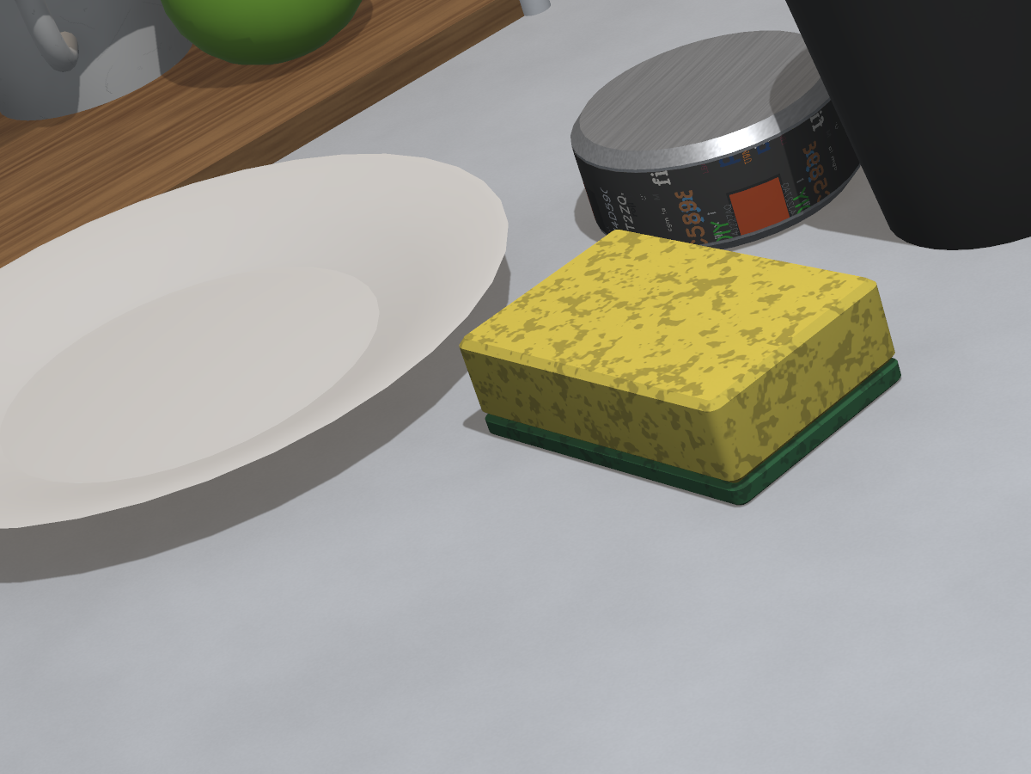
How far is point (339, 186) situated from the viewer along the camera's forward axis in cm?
88.8

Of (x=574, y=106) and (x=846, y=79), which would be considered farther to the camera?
(x=574, y=106)

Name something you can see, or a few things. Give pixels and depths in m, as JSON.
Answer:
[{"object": "plate", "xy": [228, 322], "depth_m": 0.851}, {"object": "sponge", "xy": [683, 362], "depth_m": 0.683}]

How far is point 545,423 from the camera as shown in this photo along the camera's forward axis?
2.363 ft

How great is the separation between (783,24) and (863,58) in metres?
0.213

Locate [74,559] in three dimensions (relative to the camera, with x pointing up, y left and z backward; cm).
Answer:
(-4.8, 12.2, -75.6)

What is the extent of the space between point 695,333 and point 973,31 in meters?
0.109

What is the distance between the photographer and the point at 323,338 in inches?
32.31

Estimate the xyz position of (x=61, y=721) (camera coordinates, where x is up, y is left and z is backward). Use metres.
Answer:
(-0.084, 0.114, -0.684)

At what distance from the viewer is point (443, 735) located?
2.060ft

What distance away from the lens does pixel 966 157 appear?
0.734 m

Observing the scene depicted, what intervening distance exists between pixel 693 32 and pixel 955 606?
0.386 meters

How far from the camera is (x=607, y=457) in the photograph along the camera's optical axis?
70.6 cm

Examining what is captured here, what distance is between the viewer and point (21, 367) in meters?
0.864

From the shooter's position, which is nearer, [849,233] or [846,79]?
[846,79]

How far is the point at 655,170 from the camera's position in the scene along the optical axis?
78.8 cm

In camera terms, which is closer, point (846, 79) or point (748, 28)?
point (846, 79)

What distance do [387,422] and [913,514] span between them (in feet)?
0.590
